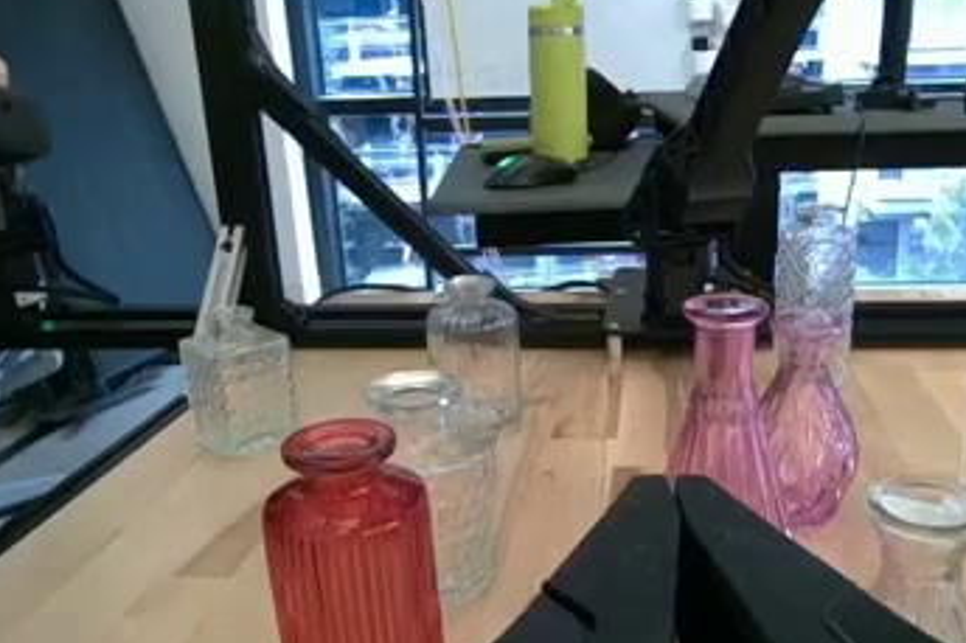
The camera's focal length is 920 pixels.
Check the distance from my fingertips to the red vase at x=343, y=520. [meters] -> About 0.188 m.
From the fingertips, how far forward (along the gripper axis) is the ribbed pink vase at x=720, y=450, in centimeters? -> About 25.0 cm.
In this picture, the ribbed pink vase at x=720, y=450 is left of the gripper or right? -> Right.
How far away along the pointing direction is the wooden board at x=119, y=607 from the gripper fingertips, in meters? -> About 0.264 m.
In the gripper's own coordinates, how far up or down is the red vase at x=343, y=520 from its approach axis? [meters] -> 0.087 m down.
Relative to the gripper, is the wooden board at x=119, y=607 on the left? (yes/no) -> Yes.
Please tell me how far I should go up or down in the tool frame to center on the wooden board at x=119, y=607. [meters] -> 0.207 m down.
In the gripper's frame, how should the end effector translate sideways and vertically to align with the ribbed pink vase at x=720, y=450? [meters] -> 0.042 m to the right, 0.116 m down.
